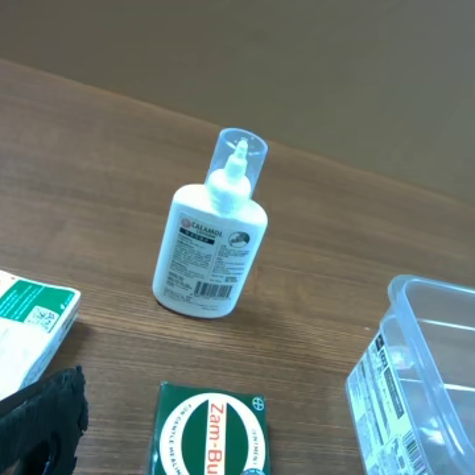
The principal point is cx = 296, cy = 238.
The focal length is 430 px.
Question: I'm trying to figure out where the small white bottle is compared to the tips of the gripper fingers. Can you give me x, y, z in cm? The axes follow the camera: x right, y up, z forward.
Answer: [-4.8, 4.2, 16.9]

